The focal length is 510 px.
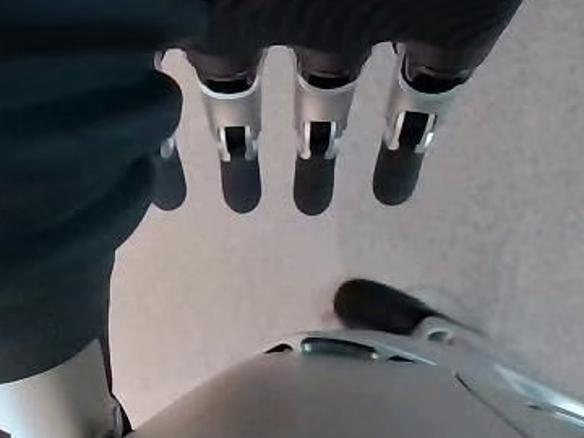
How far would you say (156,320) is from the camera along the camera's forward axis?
654mm

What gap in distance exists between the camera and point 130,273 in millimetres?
677

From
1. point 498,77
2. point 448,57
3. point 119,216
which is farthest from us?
point 498,77

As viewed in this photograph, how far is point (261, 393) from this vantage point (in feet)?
0.327

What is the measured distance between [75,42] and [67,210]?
0.084 ft

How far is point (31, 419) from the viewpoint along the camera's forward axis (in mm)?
107

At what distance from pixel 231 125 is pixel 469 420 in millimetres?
123

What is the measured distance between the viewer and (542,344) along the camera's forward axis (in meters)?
0.603

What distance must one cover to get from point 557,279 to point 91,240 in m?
0.642

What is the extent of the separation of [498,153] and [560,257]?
0.475 feet

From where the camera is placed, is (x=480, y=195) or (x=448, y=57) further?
(x=480, y=195)

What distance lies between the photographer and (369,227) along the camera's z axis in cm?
66.2

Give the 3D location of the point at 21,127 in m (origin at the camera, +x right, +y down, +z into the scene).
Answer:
(-0.034, -0.011, 0.065)

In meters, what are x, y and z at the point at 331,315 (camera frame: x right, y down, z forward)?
(0.049, 0.119, 0.625)

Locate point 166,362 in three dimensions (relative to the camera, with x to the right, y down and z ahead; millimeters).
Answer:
(-165, 186, 639)

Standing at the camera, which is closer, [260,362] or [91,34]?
[91,34]

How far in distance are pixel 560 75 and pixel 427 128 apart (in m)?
0.606

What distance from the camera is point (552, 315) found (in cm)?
61.2

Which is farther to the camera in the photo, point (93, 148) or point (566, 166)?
point (566, 166)

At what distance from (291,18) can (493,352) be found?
1.946ft

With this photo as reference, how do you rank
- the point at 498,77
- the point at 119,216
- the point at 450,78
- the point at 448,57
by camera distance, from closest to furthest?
the point at 119,216 < the point at 448,57 < the point at 450,78 < the point at 498,77

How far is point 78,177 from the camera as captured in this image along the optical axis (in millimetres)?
76

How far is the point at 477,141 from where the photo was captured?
2.220 ft
